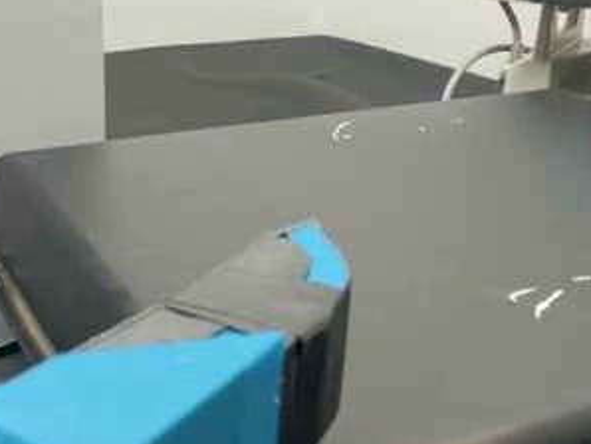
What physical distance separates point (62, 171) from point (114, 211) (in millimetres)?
51

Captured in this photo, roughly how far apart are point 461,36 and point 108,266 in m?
0.997

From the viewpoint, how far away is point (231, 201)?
0.362 meters

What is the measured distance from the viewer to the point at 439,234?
0.339 m

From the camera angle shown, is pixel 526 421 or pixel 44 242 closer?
pixel 526 421

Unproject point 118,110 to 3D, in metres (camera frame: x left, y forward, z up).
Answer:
(0.191, 0.937, 0.121)

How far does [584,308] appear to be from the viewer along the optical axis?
291 mm

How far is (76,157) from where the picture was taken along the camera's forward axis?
1.310 feet

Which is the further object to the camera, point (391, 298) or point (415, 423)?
point (391, 298)

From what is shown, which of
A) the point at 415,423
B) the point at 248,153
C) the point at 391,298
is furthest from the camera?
the point at 248,153

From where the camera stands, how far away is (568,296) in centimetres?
29.9

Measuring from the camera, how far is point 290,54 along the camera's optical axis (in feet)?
4.083

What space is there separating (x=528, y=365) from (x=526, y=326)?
2.3 cm

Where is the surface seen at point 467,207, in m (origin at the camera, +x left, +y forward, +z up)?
(-0.068, 0.368, 0.007)

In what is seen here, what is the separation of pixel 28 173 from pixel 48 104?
0.234 ft

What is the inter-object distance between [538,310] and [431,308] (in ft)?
0.106

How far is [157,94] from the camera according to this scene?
1007 millimetres

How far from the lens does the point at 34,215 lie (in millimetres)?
357

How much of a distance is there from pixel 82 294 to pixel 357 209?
0.383ft

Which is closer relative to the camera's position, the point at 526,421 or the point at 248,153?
the point at 526,421

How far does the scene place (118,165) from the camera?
0.393m

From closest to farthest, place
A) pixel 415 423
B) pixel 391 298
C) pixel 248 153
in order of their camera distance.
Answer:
pixel 415 423 < pixel 391 298 < pixel 248 153

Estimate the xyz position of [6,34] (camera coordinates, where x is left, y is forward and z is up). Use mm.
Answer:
(140, 413, 91)
